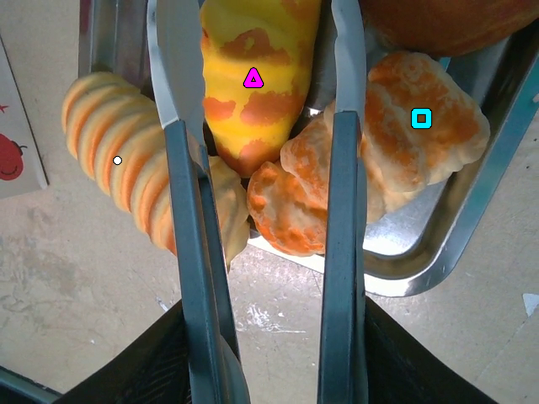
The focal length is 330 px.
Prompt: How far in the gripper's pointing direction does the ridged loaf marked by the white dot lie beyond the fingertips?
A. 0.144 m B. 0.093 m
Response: B

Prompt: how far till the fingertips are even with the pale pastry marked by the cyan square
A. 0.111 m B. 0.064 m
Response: B

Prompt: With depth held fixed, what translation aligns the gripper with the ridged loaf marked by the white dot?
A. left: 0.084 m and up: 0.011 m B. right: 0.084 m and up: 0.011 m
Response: A

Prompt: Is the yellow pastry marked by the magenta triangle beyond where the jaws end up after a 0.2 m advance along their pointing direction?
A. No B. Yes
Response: A

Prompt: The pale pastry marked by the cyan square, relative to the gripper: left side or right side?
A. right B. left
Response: A

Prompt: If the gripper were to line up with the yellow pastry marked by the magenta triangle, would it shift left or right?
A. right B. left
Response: B

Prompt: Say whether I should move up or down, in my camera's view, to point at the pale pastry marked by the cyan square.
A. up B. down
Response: A

